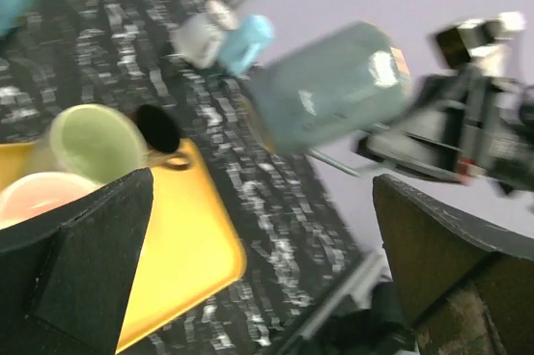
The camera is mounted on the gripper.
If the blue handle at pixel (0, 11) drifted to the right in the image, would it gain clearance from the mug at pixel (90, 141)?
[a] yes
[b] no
[b]
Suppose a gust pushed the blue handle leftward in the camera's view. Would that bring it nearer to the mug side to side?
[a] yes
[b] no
[b]
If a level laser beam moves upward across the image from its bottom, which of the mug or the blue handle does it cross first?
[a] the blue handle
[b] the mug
[b]
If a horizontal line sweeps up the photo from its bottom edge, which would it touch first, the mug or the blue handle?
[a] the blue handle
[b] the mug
[b]
